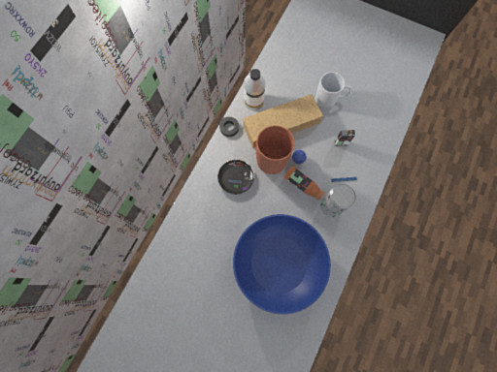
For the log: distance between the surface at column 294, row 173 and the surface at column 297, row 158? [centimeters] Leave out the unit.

5.0

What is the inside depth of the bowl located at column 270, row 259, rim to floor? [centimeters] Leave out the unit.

6.9

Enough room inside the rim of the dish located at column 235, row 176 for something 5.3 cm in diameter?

yes

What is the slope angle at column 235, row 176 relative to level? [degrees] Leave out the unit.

0

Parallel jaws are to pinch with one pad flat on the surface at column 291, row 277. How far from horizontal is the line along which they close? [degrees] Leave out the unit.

90

